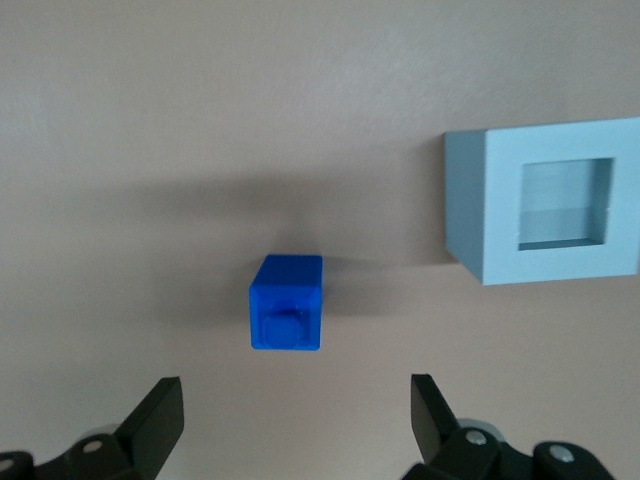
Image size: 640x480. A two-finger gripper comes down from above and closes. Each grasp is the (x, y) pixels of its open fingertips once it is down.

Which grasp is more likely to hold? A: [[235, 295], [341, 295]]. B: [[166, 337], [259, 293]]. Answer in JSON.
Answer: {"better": "A", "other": "finger_hits_object"}

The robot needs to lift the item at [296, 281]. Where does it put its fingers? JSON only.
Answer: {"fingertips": [[240, 304], [337, 306]]}

